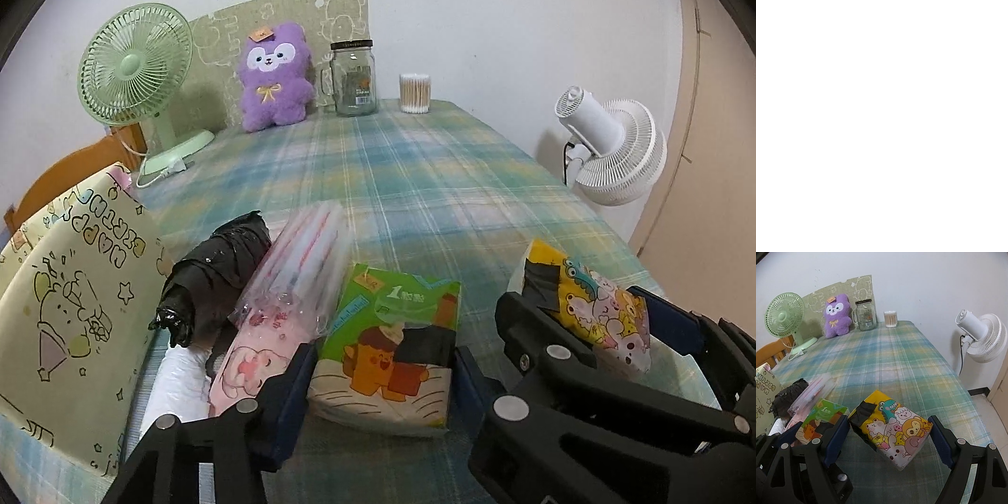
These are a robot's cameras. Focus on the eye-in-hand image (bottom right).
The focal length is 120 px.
Q: what is distance of point (983,427) to the camera
A: Point (983,427) is at a depth of 10.3 cm.
Q: What is the depth value of the yellow cartoon-print tissue pack at (893,426)?
A: The distance from the camera to the yellow cartoon-print tissue pack at (893,426) is 9.6 cm.
Q: is point (803,420) more distant from the lens than point (841,388)
True or false?
A: False.
Q: Which would the camera see as farther away: point (929,351) or point (925,370)?
A: Between point (929,351) and point (925,370), the more distant from the lens is point (929,351).
Q: Point (946,313) — depth?
A: Point (946,313) is at a depth of 52.3 cm.
Q: Is point (940,456) less than 3 cm from the camera? True or false?
A: False.
Q: What distance is there between point (803,420) and the yellow cartoon-print tissue pack at (893,426)?
A: A straight line from point (803,420) to the yellow cartoon-print tissue pack at (893,426) would be 14.3 cm long.
Q: Please estimate how far point (925,370) lies from point (841,388).
A: Point (925,370) and point (841,388) sit about 15.5 cm from each other.
